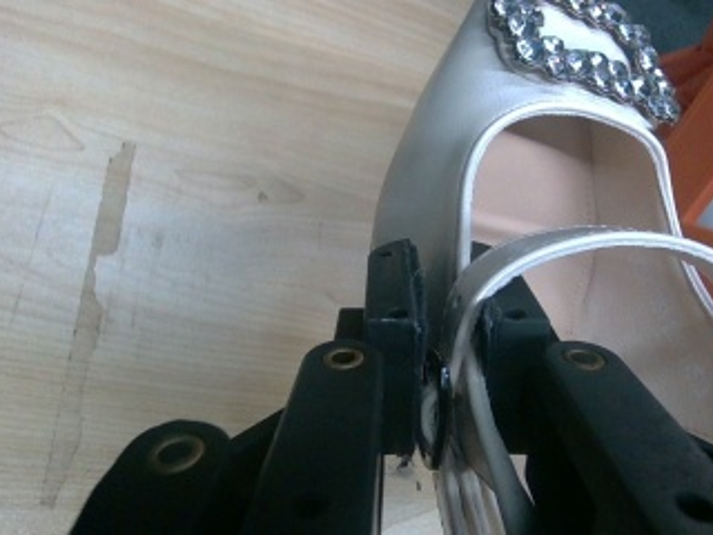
whether the spot at (424,166) is farther from the viewer than the spot at (611,382)

yes

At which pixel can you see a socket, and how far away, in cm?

I don't see a socket.

Depth of the buckle at pixel (584,52) from the viewer?

about 15.1 centimetres

Depth of the spot at (580,34) from the viewer?

about 15.6 centimetres

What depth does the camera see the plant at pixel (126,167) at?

No plant in view, so I can't say.

